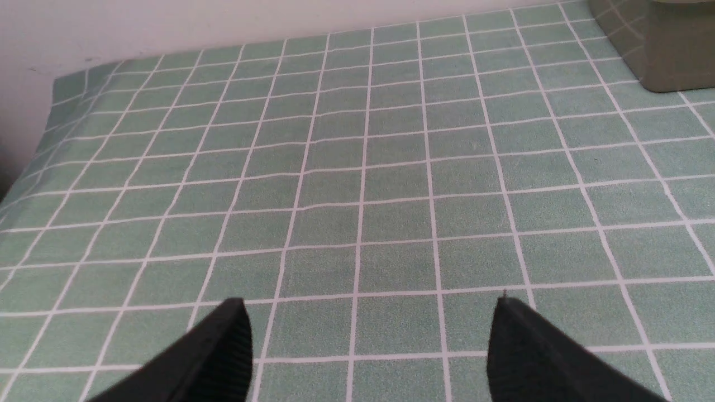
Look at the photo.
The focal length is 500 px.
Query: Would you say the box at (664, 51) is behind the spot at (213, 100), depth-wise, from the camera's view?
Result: no
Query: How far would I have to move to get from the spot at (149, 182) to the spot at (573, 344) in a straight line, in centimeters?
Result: 38.4
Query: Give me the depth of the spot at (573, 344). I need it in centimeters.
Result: 9.4
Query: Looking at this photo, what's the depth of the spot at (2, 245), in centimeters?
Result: 37.6
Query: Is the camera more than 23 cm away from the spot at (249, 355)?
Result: no
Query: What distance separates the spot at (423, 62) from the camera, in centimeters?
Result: 49.6
